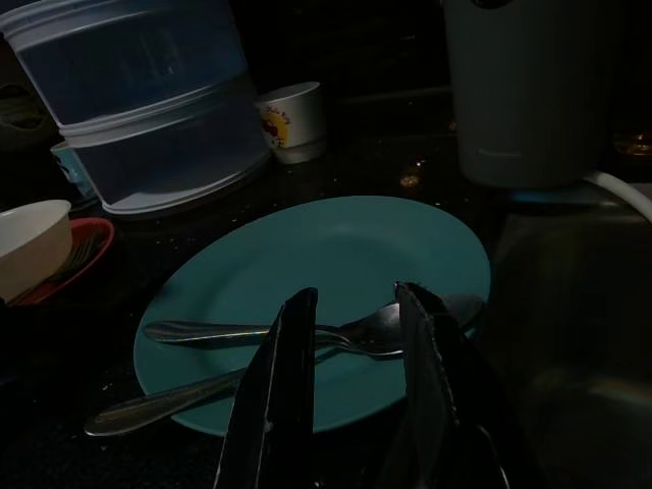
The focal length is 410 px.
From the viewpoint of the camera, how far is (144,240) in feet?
1.38

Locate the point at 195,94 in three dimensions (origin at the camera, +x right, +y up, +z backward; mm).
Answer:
(-135, 148, -429)

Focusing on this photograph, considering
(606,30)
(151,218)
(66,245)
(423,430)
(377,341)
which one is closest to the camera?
(423,430)

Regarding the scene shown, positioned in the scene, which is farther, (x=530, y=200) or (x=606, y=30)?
(x=530, y=200)

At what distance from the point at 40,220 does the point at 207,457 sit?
351mm

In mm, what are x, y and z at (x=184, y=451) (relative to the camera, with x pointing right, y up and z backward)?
(-65, -101, -190)

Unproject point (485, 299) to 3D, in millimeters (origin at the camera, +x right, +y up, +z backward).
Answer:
(81, -32, -206)

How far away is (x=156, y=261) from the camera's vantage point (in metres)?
0.37

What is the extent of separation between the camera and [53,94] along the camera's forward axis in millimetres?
441

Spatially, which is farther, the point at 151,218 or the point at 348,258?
the point at 151,218

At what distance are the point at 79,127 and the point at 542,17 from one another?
43.7cm

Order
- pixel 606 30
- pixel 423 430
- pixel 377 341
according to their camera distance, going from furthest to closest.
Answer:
pixel 606 30 > pixel 377 341 > pixel 423 430

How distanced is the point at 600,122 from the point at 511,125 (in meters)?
0.07

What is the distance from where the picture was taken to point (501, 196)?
35.7cm

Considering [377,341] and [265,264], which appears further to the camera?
[265,264]

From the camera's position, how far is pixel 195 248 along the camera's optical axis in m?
0.38

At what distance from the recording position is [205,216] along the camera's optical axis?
44.2cm

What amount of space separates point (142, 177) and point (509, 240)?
44.0cm

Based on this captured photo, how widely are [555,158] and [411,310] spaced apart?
27.5 centimetres

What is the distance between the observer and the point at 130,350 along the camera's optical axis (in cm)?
26.5

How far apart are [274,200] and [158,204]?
0.14m

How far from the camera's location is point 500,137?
12.44 inches

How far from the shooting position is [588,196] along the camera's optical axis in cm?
33.7
